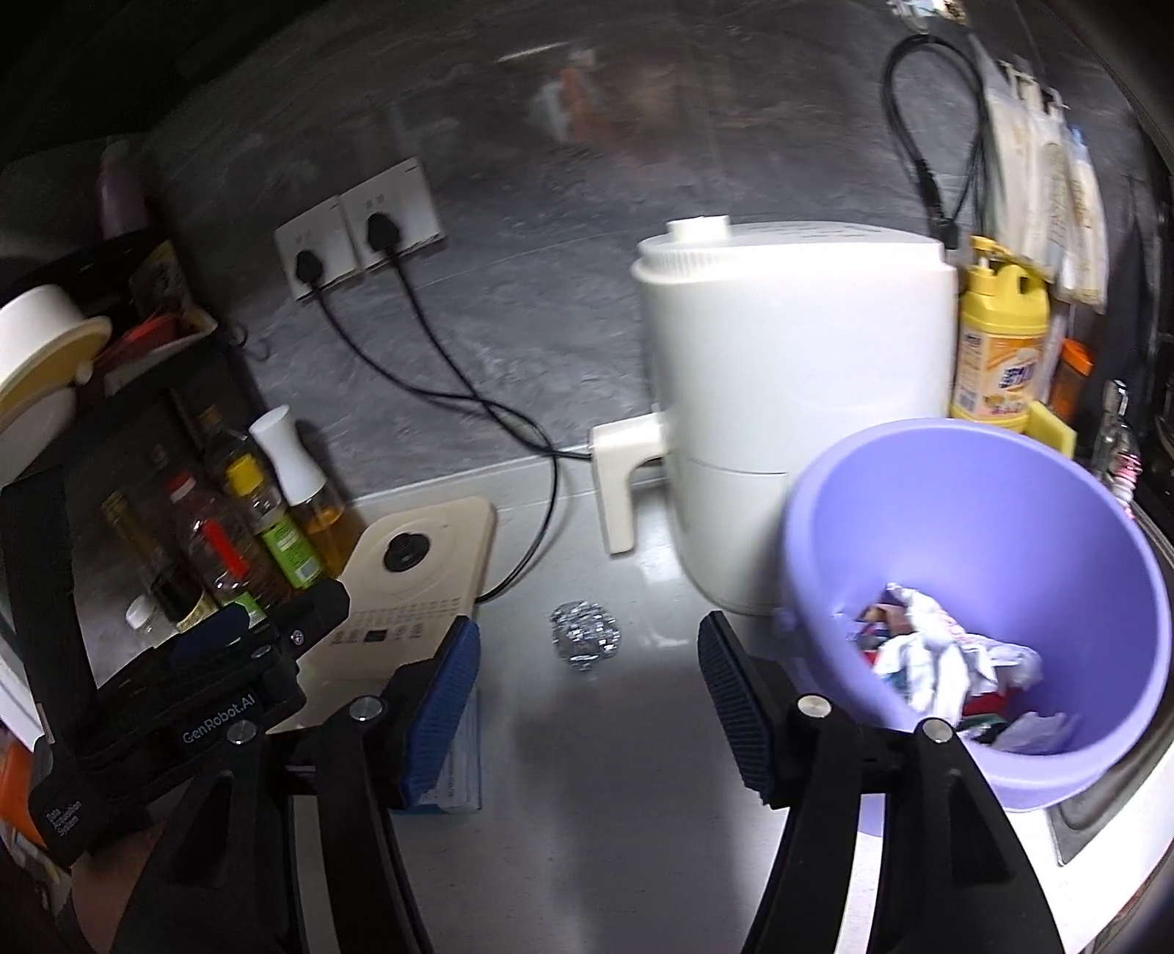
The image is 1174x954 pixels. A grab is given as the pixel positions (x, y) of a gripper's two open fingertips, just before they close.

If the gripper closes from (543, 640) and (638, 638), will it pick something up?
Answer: Yes

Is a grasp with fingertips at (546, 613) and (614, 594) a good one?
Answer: No

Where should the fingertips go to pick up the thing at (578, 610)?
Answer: [[547, 656], [629, 625]]

